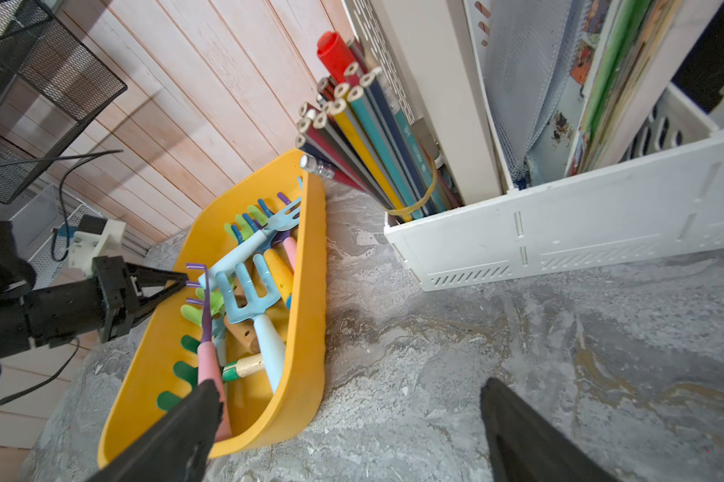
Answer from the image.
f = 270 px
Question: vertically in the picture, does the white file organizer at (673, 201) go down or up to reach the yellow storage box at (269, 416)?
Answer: Down

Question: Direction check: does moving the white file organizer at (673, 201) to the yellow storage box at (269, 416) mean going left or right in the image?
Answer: Left

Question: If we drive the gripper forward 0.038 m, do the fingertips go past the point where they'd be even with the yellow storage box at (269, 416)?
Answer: No

